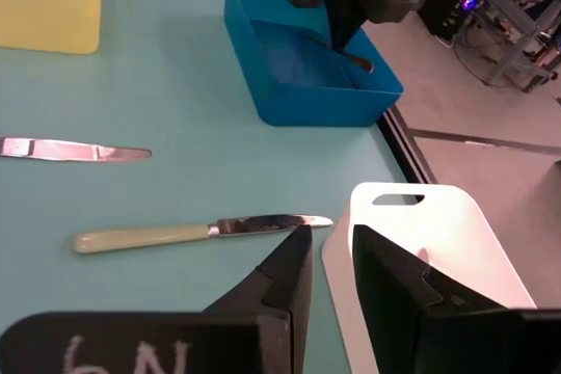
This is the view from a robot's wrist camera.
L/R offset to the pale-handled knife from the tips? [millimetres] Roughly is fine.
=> left 98
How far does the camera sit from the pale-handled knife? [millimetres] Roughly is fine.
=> 283
